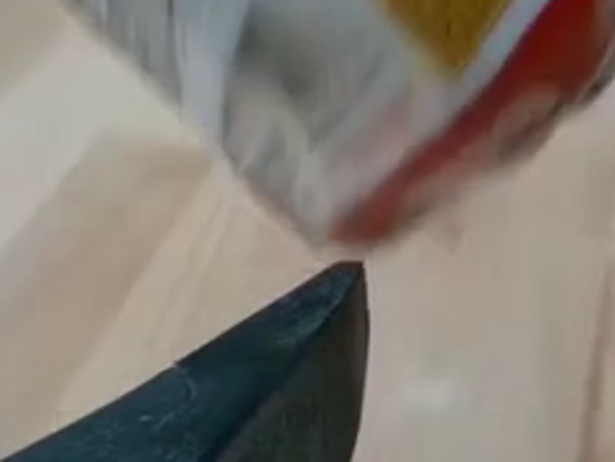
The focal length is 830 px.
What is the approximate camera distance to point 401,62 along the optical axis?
0.10 metres

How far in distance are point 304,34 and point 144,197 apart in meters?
0.20

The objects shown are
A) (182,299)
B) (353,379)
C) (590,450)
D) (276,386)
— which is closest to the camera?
(276,386)

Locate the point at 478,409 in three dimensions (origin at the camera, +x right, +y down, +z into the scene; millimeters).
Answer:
(46, 48, 221)

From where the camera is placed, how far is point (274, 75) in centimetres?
11.1

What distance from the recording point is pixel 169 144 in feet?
1.02

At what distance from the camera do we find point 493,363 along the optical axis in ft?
0.75

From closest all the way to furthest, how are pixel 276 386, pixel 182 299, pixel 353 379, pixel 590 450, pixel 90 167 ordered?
1. pixel 276 386
2. pixel 353 379
3. pixel 590 450
4. pixel 182 299
5. pixel 90 167

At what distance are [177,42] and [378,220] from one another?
39 mm

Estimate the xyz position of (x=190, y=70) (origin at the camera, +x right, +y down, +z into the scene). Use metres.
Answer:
(-0.016, -0.023, 0.122)

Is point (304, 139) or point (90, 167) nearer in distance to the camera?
point (304, 139)

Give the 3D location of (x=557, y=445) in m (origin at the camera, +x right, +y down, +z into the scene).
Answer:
(0.064, 0.056, 0.210)

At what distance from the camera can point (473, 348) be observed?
23.4cm

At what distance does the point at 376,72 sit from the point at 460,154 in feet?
0.05

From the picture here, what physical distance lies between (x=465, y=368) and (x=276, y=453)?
6.33 inches

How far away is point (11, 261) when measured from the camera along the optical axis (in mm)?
283

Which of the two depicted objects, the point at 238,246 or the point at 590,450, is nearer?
the point at 590,450

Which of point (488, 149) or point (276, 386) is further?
point (488, 149)

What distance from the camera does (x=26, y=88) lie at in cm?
34.6

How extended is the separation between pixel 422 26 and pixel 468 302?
0.534ft

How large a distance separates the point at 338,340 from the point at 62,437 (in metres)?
0.03

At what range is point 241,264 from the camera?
0.27 meters

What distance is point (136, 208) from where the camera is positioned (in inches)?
11.51
